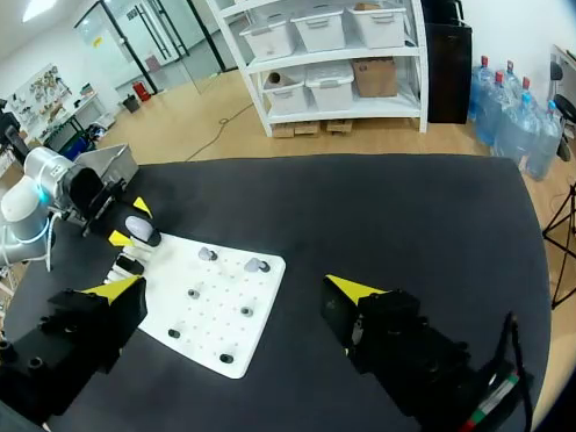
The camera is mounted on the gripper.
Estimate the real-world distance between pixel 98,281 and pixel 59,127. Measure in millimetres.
~4231 mm
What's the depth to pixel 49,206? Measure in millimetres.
~319 mm
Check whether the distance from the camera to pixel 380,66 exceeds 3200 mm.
No
